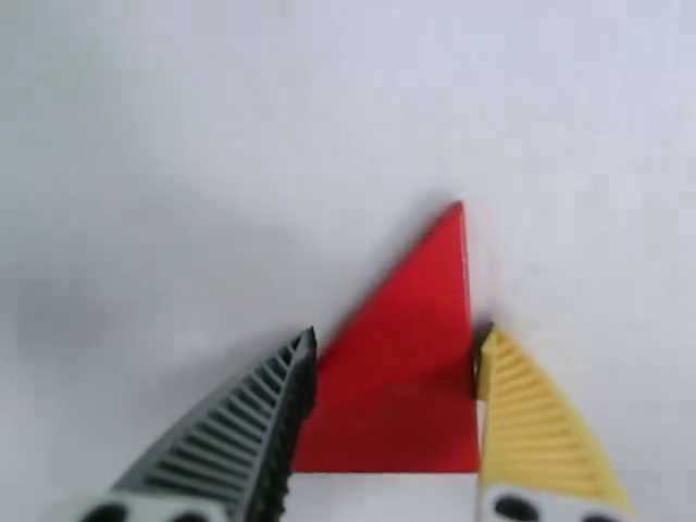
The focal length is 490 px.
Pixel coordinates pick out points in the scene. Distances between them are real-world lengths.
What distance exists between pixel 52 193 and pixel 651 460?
17.7 centimetres

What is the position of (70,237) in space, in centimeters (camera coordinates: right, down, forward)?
(-7.2, -0.6, 12.8)

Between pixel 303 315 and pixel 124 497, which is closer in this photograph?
pixel 124 497

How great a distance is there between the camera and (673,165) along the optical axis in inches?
4.31

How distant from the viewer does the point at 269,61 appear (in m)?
0.108

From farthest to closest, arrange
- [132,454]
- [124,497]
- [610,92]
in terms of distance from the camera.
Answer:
[132,454], [610,92], [124,497]

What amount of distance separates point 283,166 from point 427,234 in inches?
1.50

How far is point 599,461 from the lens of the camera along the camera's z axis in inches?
3.33

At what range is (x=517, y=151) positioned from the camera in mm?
111

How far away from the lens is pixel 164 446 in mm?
88

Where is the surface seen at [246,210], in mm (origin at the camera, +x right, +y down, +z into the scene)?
(-25, -13, 121)

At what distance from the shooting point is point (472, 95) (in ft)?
0.352

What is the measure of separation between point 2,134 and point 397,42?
9.6 centimetres

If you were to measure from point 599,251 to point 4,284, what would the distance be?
0.155m

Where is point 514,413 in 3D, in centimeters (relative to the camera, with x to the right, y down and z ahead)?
(3.2, 2.9, 9.5)

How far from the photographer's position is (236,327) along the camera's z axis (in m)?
0.134

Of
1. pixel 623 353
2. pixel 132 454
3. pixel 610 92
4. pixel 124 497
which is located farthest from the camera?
pixel 132 454

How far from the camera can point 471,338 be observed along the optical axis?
121mm

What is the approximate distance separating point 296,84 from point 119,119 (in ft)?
0.141

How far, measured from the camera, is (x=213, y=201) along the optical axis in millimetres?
121

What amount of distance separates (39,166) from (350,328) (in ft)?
0.284

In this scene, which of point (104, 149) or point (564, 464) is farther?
point (104, 149)
